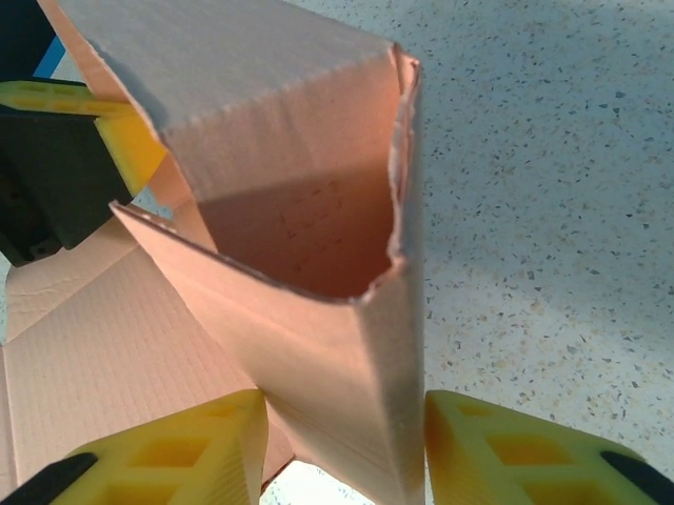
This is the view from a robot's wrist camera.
1. Which is farther out, point (514, 72) or point (14, 233)?
point (514, 72)
2. Which of point (499, 81) and point (617, 193) is the camera farther from?
point (499, 81)
3. What is the distance between the camera and point (595, 96)? Roughly is fine.
219 millimetres
4. What's the camera's distance to point (567, 424)? Roughly is fine.
189 millimetres
5. Less than 110 millimetres between the lens and point (245, 424)? Return a boolean.
true
6. I'd like to know the distance between point (595, 96) and point (499, 81). Roughly is fine.
53 millimetres
